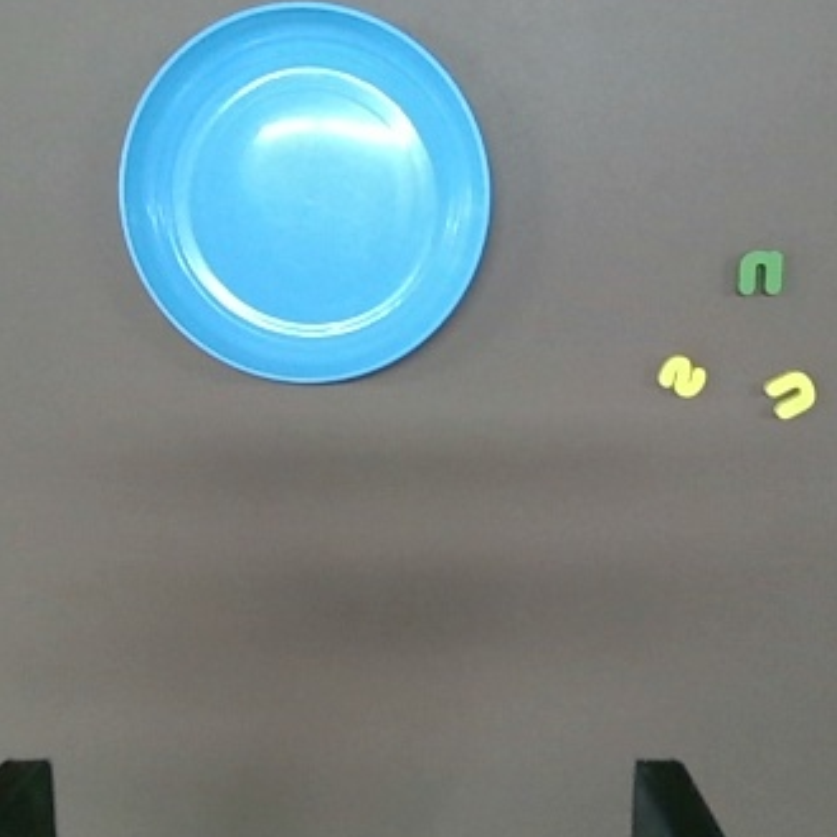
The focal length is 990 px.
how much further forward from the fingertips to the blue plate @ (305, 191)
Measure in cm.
roughly 38.7 cm
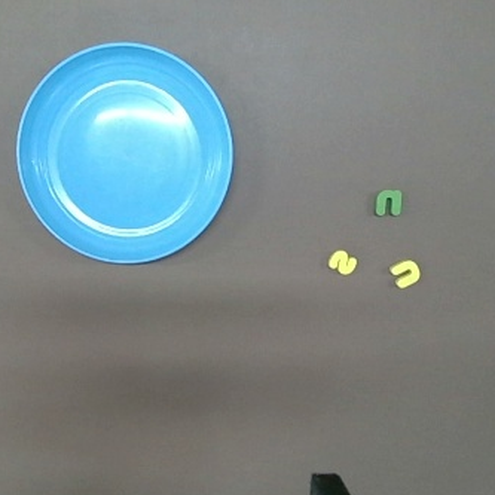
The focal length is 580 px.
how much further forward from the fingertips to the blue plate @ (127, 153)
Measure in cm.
roughly 39.0 cm
